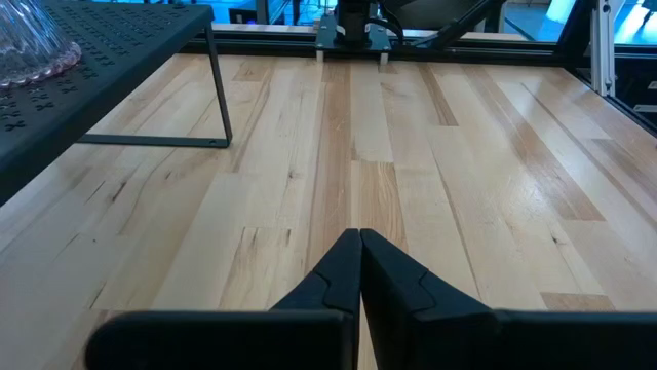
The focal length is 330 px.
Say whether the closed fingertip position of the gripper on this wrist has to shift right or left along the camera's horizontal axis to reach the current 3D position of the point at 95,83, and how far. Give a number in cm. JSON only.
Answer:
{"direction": "left", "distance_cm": 12.5}

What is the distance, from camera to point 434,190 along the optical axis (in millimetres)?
324

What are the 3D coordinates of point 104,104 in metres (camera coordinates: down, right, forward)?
(-0.041, -0.110, 0.160)

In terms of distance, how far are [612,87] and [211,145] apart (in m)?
0.584

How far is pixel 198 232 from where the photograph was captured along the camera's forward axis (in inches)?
10.92

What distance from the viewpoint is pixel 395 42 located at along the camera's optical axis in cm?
59.7

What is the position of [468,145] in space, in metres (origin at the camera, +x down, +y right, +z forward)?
(-0.051, 0.161, 0.387)

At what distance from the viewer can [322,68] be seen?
0.564m

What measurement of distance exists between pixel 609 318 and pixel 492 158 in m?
0.368

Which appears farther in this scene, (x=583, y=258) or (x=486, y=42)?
(x=486, y=42)

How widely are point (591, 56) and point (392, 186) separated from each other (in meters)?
0.450

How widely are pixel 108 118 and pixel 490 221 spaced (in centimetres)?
46.0

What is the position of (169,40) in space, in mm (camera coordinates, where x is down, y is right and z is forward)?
(-98, -107, 219)

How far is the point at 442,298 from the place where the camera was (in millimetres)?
62

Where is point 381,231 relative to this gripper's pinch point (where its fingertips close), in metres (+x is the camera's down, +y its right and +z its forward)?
(0.017, 0.033, 0.173)

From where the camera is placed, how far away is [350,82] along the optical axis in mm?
517

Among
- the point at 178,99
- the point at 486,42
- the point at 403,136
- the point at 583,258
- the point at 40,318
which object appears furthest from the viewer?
the point at 486,42

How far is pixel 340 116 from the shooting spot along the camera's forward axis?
1.425 feet

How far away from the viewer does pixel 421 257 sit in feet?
0.861

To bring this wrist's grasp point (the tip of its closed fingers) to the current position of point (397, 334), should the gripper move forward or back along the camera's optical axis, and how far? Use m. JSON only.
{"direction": "back", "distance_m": 0.043}

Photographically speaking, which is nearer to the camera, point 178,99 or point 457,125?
point 457,125

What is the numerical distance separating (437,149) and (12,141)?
353mm

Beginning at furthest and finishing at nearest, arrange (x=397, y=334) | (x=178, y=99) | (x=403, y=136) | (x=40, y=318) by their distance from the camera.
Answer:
(x=178, y=99) > (x=403, y=136) > (x=40, y=318) > (x=397, y=334)

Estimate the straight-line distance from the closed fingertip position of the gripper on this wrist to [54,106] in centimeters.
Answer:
14.4

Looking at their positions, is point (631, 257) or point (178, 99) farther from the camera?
point (178, 99)

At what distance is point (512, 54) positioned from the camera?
1.911ft

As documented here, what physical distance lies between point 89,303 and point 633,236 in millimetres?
431
